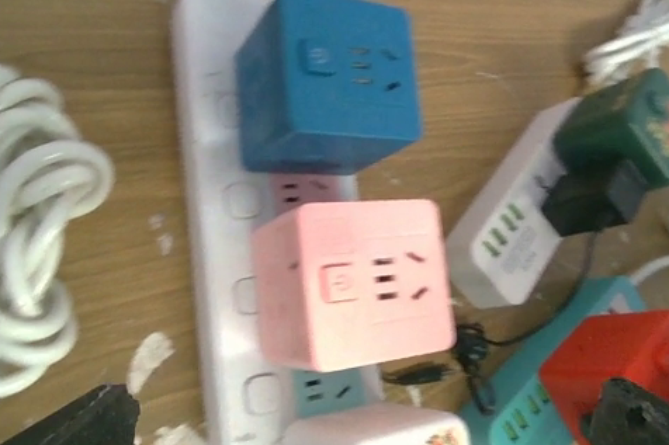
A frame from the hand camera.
<question>Two claims: the green cube at pixel (637, 121) is to the left of the pink cube at pixel (350, 273), or the green cube at pixel (637, 121) is to the right of the pink cube at pixel (350, 273), from the camera's view. Which direction appears in the true claim: right or left?
A) left
B) right</question>
<answer>B) right</answer>
<question>Suppose a depth sensor read the green cube at pixel (637, 121) as exactly as far away as the pink cube at pixel (350, 273), and the reading for the pink cube at pixel (350, 273) was accurate. Was the reading for the green cube at pixel (637, 121) too low or too high?
A) too low
B) too high</question>
<answer>A) too low</answer>
<question>Which direction, right or left, would the green cube at pixel (637, 121) travel in this view if relocated to the gripper's other side?
A) left
B) right</question>
<answer>A) left</answer>
